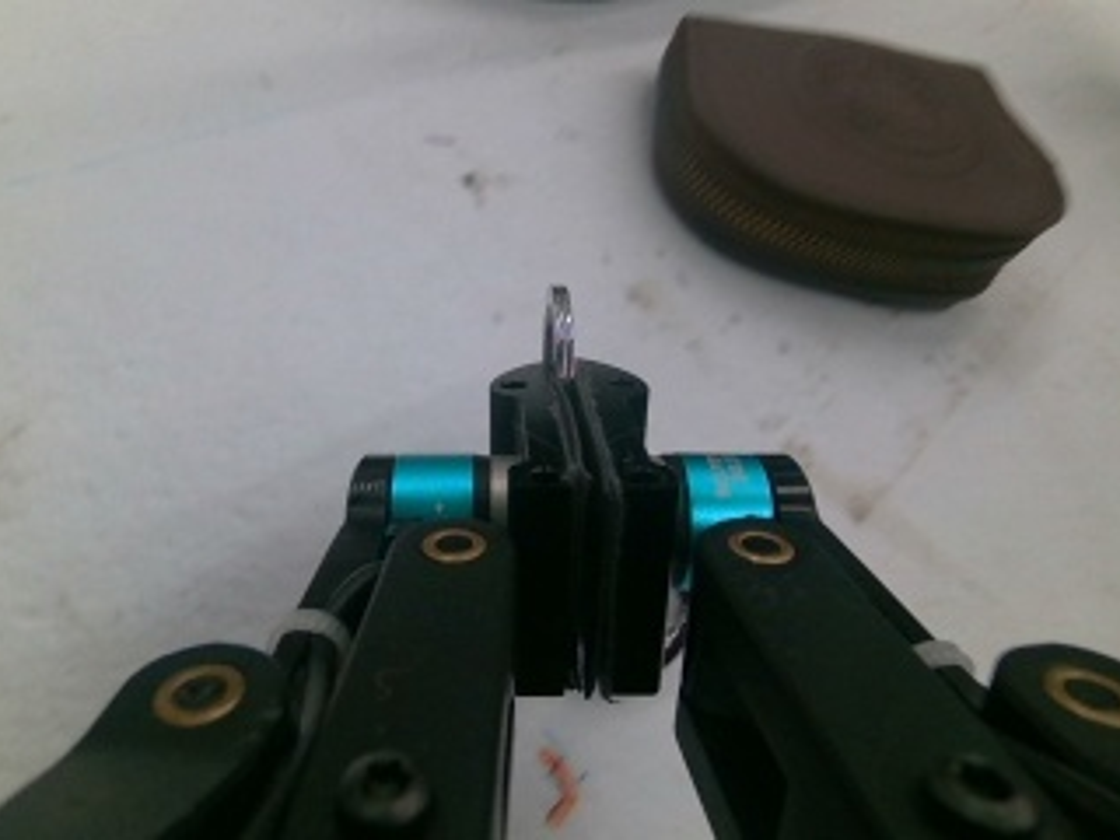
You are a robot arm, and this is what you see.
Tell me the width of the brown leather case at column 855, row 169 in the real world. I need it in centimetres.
10.6
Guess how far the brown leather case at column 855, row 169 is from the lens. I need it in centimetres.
18.8
